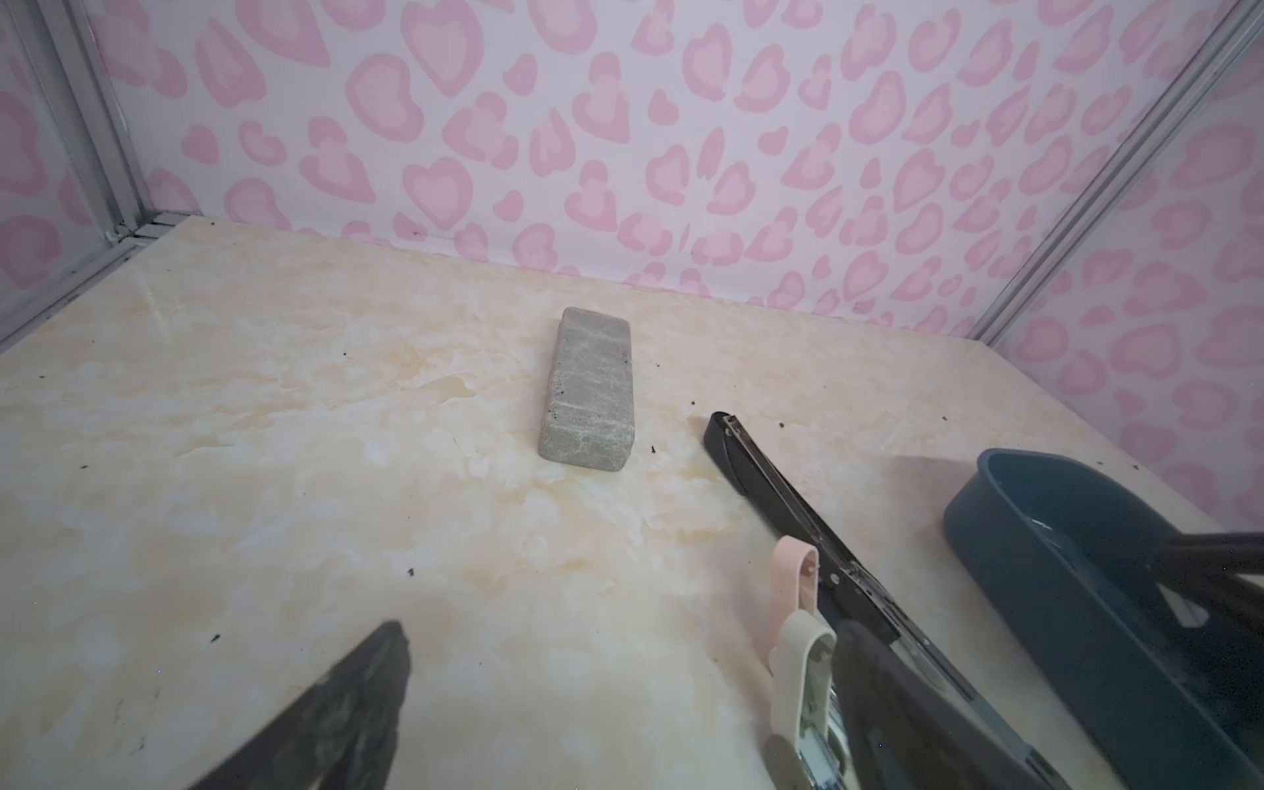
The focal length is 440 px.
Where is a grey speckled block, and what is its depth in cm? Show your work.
Position in the image: (590, 390)
Opposite edges: (548, 382), (632, 396)
Apparent span = sqrt((632 - 548)**2 + (396 - 382)**2) = 85 px
Physical span ~ 6.5 cm
Distance from the camera = focal length * physical span / apparent span = 440 * 6.5 / 85 = 33.6 cm
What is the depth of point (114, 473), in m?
0.240
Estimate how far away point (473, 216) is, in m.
0.524
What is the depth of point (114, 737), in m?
0.169
